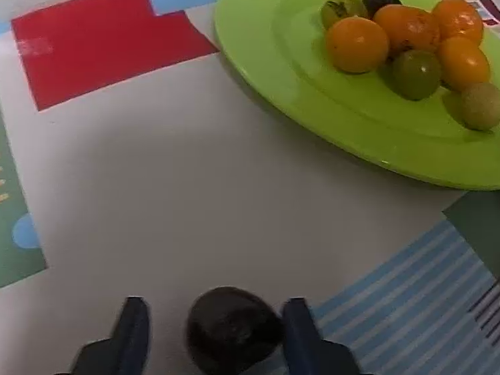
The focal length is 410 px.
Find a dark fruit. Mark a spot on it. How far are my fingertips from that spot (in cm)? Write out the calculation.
Where the fingertips would meet: pixel (213, 311), depth ≈ 13.1 cm
Dark fruit: pixel (233, 341), depth ≈ 10.9 cm
Forward = object depth − fingertip depth = 10.9 − 13.1 = -2.2 cm
Right of the fingertips ≈ 0.6 cm
Down from the fingertips ≈ 0.3 cm
Straight-line distance = √(forward² + right² + down²) = √((-2.2)² + 0.6² + 0.3²) = 2.3 cm
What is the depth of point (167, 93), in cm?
19.7
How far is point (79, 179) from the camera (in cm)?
16.4
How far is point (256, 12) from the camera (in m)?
0.222
